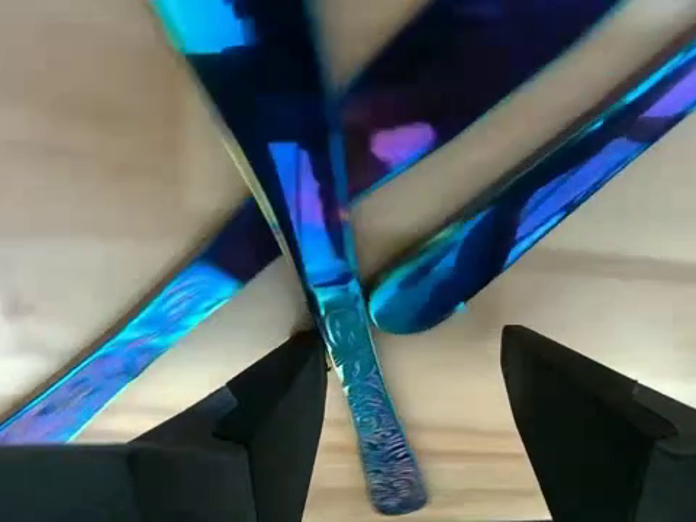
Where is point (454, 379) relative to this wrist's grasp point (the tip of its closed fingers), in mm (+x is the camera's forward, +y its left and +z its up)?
(13, -12, -11)

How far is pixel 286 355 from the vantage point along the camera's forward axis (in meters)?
0.088

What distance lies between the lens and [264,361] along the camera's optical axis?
3.34 inches

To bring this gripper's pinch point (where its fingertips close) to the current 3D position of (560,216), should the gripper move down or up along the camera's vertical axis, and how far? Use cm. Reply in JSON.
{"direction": "up", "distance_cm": 2.9}

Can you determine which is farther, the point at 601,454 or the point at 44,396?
the point at 44,396

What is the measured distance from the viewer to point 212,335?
0.104m

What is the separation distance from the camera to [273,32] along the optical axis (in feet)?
0.218

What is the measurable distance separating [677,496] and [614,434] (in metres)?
0.012

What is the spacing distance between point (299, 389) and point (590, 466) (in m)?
0.047

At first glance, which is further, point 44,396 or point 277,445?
point 44,396

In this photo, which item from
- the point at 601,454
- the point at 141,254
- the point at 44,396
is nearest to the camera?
the point at 601,454

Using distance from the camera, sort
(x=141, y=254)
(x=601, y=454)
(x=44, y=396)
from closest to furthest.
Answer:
(x=601, y=454)
(x=141, y=254)
(x=44, y=396)

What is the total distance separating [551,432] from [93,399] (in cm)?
10.5

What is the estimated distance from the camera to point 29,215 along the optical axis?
0.082 metres

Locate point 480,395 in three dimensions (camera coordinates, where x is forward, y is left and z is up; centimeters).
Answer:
(12.8, -3.7, -3.7)

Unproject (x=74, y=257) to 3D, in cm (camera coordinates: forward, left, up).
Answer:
(8.8, 5.0, 0.1)

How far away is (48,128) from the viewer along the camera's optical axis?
0.073 m

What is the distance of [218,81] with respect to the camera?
2.73 inches

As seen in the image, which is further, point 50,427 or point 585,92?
point 50,427

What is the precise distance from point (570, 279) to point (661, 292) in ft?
0.084

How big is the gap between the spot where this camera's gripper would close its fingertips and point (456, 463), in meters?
0.066

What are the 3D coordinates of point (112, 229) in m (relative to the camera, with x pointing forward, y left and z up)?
(0.085, 0.041, 0.005)

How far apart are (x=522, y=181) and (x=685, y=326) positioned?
0.237 ft

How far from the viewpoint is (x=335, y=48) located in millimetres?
68

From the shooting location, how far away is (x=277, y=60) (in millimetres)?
68

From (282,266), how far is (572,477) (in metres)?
0.063

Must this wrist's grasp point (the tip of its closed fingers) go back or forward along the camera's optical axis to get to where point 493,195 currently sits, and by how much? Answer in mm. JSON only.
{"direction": "back", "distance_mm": 24}
